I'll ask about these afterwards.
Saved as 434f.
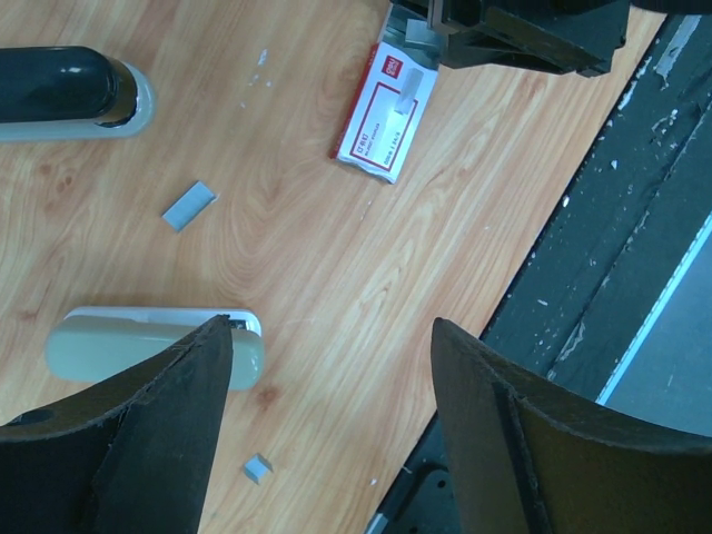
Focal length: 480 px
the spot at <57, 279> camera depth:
9.8 inches
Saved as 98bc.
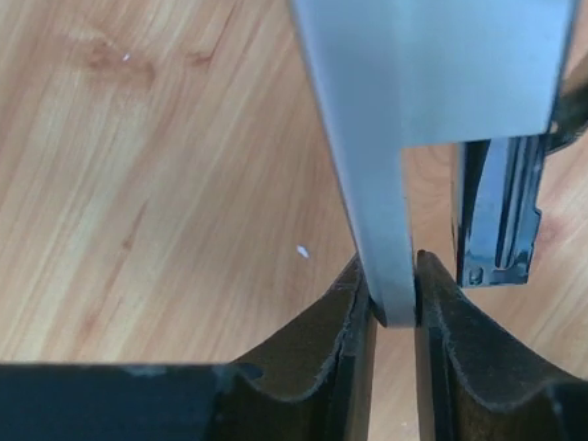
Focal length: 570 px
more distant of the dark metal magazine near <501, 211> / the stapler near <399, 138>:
the dark metal magazine
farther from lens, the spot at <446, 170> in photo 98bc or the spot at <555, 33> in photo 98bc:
the spot at <446, 170> in photo 98bc
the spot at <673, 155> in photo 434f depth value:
13.7 inches
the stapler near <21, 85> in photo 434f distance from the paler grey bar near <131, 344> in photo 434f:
4.7 inches
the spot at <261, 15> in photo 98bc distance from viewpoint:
8.1 inches
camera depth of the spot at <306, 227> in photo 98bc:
8.7 inches
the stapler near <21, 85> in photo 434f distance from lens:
7.0 inches
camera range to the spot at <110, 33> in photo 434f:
9.1 inches
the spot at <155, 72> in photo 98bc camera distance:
8.5 inches
